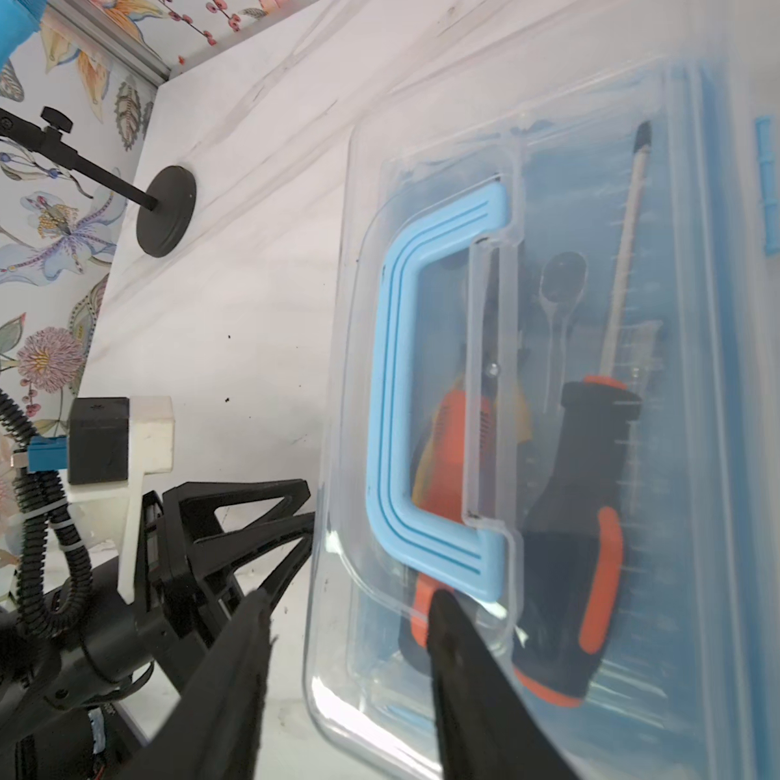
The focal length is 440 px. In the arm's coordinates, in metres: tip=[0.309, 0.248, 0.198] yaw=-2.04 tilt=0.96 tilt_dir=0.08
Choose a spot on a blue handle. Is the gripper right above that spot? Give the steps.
Blue handle: at (458, 554)
Where the gripper would land: (454, 583)
Offset right in the image ≈ 0.002 m
Offset up in the image ≈ 0.009 m
Image right, in the arm's axes = (cos(yaw), sin(yaw)) = (cos(-2.04), sin(-2.04)) = (-0.452, -0.892)
Image up, in the arm's axes = (-sin(yaw), cos(yaw)) = (0.892, -0.452)
Move = offset right · image right + offset up · image up = 0.002 · (-0.452, -0.892) + 0.009 · (0.892, -0.452) = (0.007, -0.006) m
Target = tip + move = (0.309, 0.248) + (0.007, -0.006) = (0.316, 0.242) m
Length of the move = √(0.007² + (-0.006)²) = 0.009 m
Lined up (within 0.02 m)? 0.009 < 0.02, so yes
